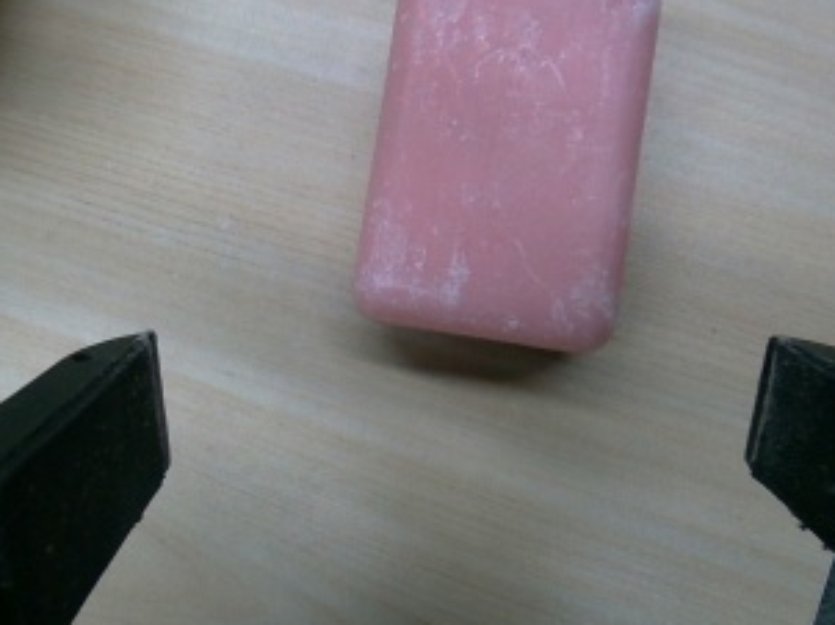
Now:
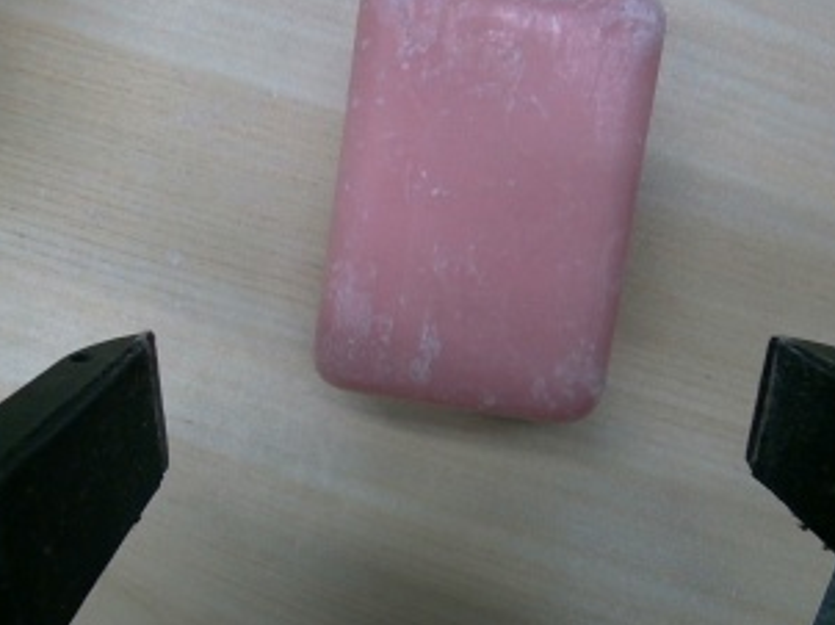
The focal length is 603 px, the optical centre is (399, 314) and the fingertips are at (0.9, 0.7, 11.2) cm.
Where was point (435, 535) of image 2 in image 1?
[458, 482]
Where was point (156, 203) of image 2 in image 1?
[210, 174]
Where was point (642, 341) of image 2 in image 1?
[651, 296]
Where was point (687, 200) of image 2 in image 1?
[688, 168]
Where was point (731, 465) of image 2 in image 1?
[739, 415]
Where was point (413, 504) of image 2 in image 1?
[438, 452]
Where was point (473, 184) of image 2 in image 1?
[497, 131]
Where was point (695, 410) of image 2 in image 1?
[703, 362]
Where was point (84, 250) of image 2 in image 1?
[142, 216]
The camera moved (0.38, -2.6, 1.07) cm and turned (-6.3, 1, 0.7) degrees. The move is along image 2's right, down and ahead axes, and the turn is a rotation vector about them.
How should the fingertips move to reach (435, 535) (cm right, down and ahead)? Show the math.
In image 1: (458, 482)
Lens distortion: small
With the camera's turn undone = (458, 482) rotated by (6.3, -1, -0.7) degrees = (448, 412)
Disparity in y = 412 − 535 = -123 px
Pixels from centre = 412 − 314 = 98 px
Depth = (focal length × move down − pixels from centre × move ahead) / disparity = (603 × (-2.6) − 98 × 1.07) / (-123) = (-1567.8 − 104.86) / (-123) = -1672.66 / (-123) = 13.6 cm
Right of the camera = (x − centre x) × depth / focal length = (435 − 399) × 13.6 / 603 = 0.8 cm
Down from the camera = (y − centre y) × depth / focal length = (535 − 314) × 13.6 / 603 = 5.0 cm
From the fingertips = (right, down, depth) − fingertips = (0.8, 5.0, 13.6) − (0.9, 0.7, 11.2) = (-0.1, 4.3, 2.4) cm
Is that point where the fingertips would close? no
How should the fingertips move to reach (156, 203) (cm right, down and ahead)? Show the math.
In image 1: (210, 174)
Lens distortion: small
With the camera's turn undone = (210, 174) rotated by (6.3, -1, -0.7) degrees = (190, 103)
Disparity in y = 103 − 203 = -100 px
Pixels from centre = 103 − 314 = -211 px
Depth = (focal length × move down − pixels from centre × move ahead) / disparity = (603 × (-2.6) − (-211) × 1.07) / (-100) = (-1567.8 − (-225.77)) / (-100) = -1342.03 / (-100) = 13.4 cm
Right of the camera = (x − centre x) × depth / focal length = (156 − 399) × 13.4 / 603 = -5.4 cm
Down from the camera = (y − centre y) × depth / focal length = (203 − 314) × 13.4 / 603 = -2.5 cm
From the fingertips = (right, down, depth) − fingertips = (-5.4, -2.5, 13.4) − (0.9, 0.7, 11.2) = (-6.3, -3.2, 2.2) cm
Is that point where the fingertips would close? no
